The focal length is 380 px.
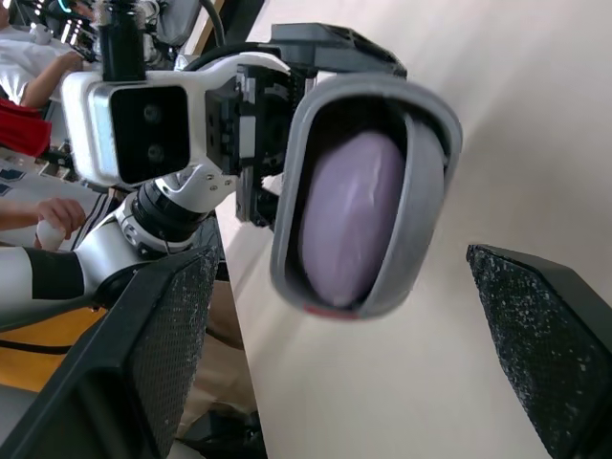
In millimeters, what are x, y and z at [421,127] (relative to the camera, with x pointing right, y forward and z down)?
(25, 82, -23)

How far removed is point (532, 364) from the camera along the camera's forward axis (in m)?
0.074

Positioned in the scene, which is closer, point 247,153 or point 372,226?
point 372,226

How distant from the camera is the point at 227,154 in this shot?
16.2cm

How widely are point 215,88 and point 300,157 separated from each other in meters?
0.109

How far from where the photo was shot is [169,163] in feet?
0.545

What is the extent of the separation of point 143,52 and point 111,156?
45 millimetres

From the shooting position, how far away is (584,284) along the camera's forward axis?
0.234 feet

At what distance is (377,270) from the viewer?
0.083 meters

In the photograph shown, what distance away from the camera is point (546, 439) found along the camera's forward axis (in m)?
0.069

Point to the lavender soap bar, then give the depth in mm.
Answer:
(349, 214), 79 mm

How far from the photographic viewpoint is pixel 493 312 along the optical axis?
8.9 cm

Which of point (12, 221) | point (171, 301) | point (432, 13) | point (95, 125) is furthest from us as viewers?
point (12, 221)

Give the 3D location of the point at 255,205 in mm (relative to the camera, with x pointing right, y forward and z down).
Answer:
(-24, 174, -12)

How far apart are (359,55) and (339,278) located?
0.077 meters

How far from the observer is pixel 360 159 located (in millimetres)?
80

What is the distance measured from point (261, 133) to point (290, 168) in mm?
83
